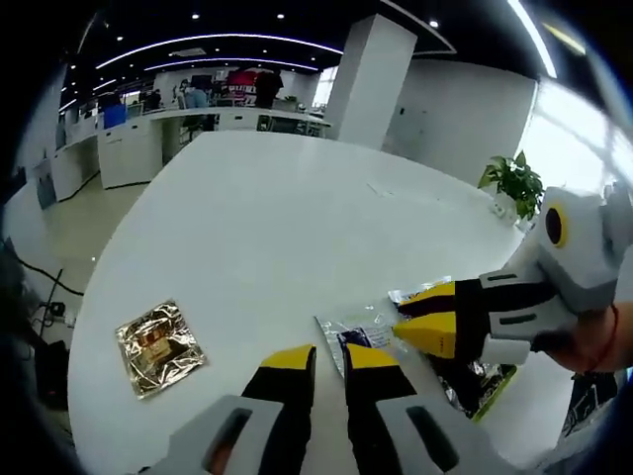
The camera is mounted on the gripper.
The spot at (216, 383) lies at roughly 9.5 cm from the camera.
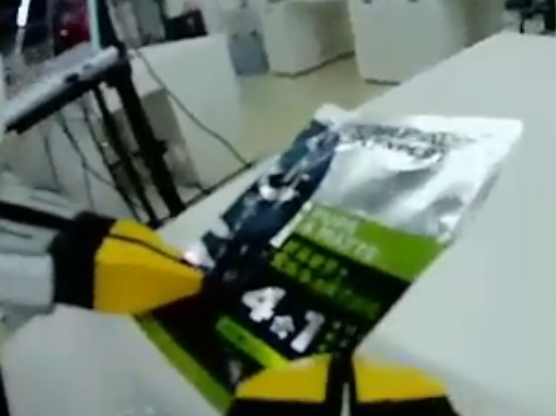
The spot at (359, 286) lies at roughly 13.6 cm from the camera.
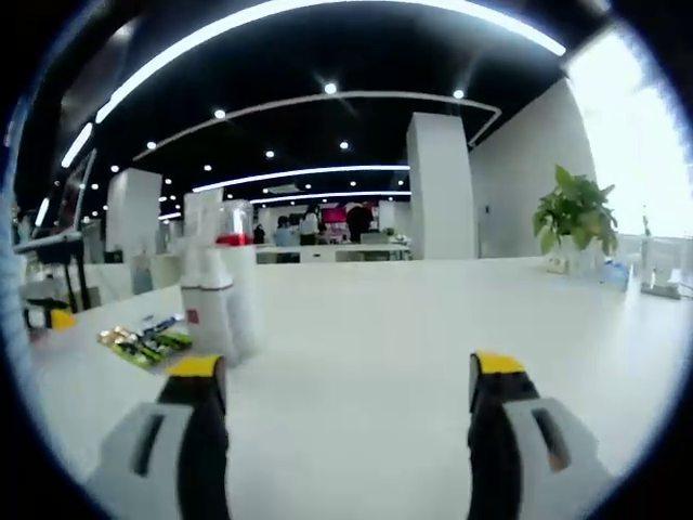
The spot at (285, 395) lies at roughly 15.6 cm from the camera.
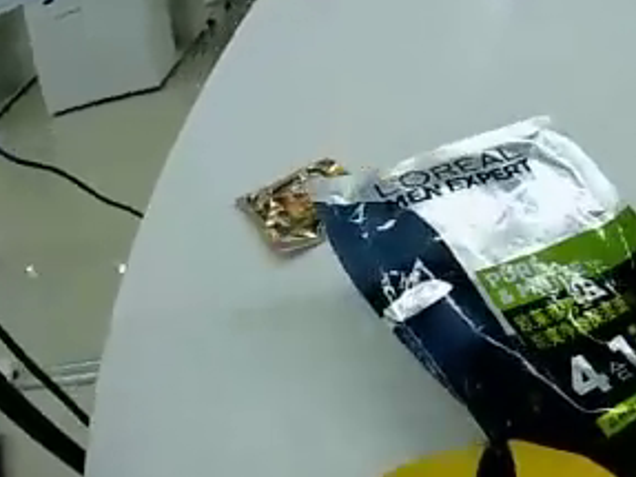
The spot at (552, 289) lies at roughly 13.0 cm from the camera.
